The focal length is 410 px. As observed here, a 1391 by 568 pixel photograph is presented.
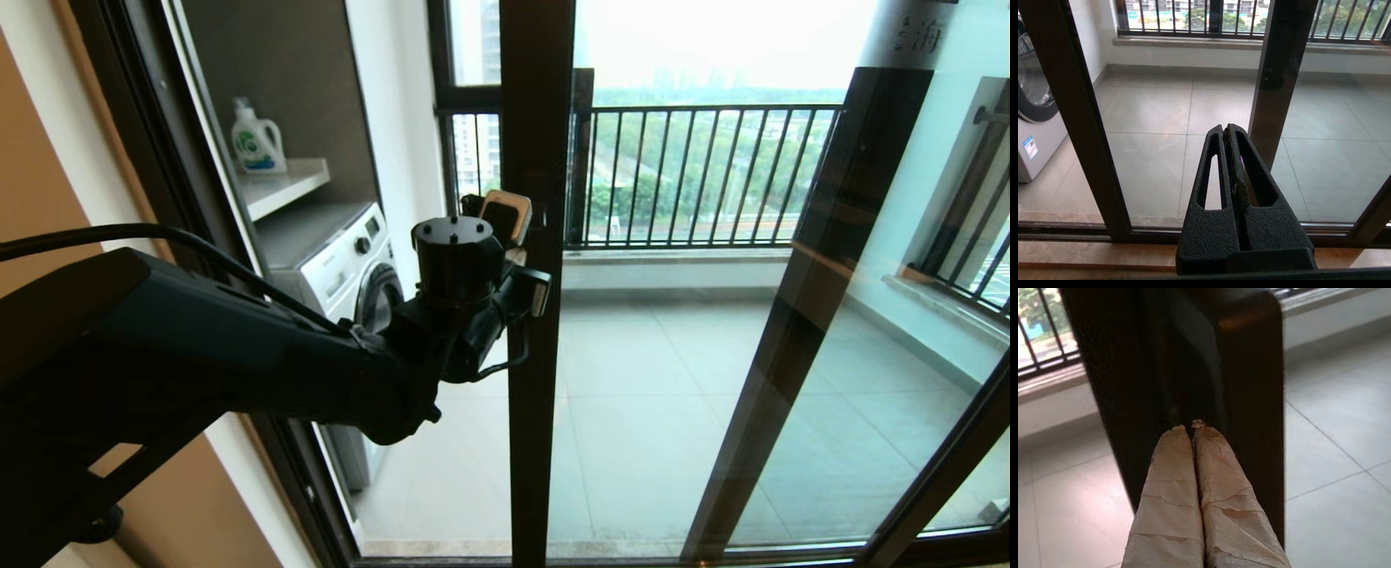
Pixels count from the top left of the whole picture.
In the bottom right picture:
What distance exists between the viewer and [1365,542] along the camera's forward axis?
4.326ft

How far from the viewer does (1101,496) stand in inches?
62.20

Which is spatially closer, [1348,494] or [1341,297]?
[1348,494]

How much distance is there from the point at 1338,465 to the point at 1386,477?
0.163 metres

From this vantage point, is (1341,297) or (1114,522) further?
(1341,297)

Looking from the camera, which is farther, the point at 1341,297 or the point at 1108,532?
the point at 1341,297

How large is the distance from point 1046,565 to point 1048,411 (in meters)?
0.780

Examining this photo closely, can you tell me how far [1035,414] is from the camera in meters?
1.835

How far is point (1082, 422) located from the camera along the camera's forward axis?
1.951 metres

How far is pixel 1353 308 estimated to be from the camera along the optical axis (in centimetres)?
222.5

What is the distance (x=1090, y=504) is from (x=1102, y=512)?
0.073 metres

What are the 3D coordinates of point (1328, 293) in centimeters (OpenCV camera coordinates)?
(58.9, -64.8, 215.3)

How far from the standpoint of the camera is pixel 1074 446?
1.850 m

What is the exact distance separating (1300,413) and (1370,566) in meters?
0.780

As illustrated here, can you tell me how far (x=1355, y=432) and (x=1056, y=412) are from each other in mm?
1302

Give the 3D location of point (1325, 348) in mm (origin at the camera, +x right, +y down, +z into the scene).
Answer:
(616, -403, 2274)

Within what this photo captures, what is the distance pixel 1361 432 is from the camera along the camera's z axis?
68.03 inches

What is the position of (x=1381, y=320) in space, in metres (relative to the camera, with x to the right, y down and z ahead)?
(0.912, -0.558, 2.336)

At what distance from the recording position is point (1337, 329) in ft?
7.421

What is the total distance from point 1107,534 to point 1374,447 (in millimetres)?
1059

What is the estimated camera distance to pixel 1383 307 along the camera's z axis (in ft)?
7.522
